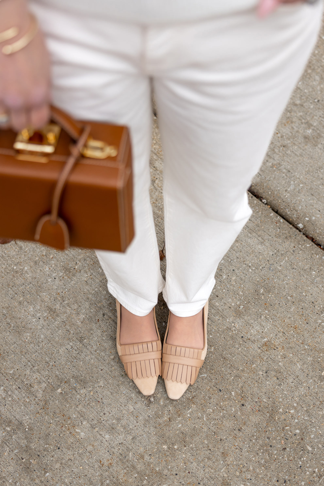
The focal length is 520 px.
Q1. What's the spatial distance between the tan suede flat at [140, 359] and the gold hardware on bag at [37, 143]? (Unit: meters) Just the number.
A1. 0.55

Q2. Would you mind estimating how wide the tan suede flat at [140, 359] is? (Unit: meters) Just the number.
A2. 0.08

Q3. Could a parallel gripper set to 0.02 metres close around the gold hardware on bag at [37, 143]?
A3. No

